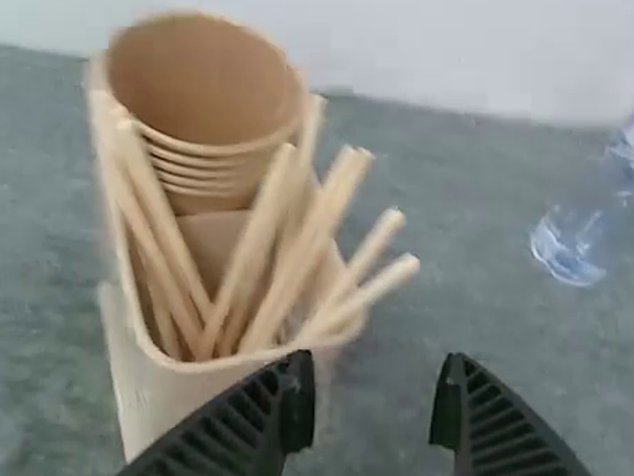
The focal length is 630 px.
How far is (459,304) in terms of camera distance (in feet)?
1.364

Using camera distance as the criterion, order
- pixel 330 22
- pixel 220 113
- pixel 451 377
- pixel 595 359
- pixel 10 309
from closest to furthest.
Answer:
pixel 451 377
pixel 220 113
pixel 10 309
pixel 595 359
pixel 330 22

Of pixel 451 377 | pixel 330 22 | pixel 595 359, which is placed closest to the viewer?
pixel 451 377

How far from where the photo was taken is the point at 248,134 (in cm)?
27.0

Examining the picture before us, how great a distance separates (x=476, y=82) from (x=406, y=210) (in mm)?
180

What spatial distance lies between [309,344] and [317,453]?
0.145m

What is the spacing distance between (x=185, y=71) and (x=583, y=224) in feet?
1.026

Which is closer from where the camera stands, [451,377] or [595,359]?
[451,377]

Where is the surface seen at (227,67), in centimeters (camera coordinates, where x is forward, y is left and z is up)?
(26.0, 3.6, 6.9)

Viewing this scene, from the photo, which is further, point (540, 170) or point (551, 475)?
point (540, 170)

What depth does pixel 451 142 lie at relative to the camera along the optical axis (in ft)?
1.696

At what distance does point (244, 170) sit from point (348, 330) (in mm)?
70

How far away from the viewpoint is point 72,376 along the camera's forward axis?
0.334 metres

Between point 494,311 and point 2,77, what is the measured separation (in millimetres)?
370

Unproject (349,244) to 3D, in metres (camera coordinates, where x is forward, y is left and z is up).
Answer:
(0.426, -0.022, -0.004)

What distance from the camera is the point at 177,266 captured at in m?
0.231

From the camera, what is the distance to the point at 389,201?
45.9 centimetres

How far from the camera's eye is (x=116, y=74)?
9.28 inches

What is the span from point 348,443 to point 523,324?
15.4 centimetres

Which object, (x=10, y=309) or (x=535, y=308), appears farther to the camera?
(x=535, y=308)

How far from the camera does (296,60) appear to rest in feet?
1.723

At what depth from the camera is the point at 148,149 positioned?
0.220 metres

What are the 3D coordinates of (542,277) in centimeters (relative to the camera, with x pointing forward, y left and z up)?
(44.7, -16.5, -2.9)
